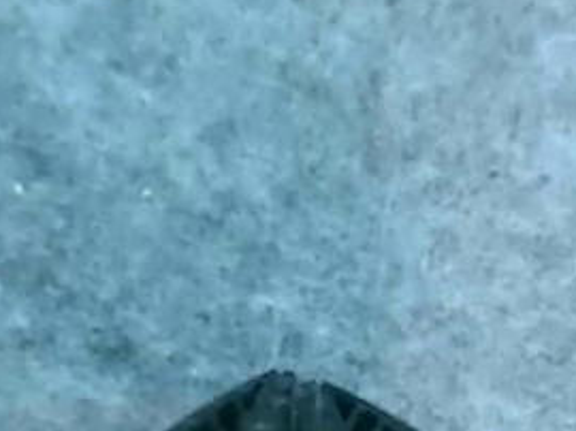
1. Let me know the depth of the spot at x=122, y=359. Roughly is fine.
It's 13 cm away.
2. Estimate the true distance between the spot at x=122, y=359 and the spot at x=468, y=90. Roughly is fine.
Approximately 6 cm.
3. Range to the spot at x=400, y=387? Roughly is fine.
13 cm or so.
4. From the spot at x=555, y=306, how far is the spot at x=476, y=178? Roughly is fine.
That's roughly 2 cm.
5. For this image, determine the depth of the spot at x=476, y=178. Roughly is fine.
About 12 cm from the camera.
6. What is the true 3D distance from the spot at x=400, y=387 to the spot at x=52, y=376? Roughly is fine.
About 5 cm apart.
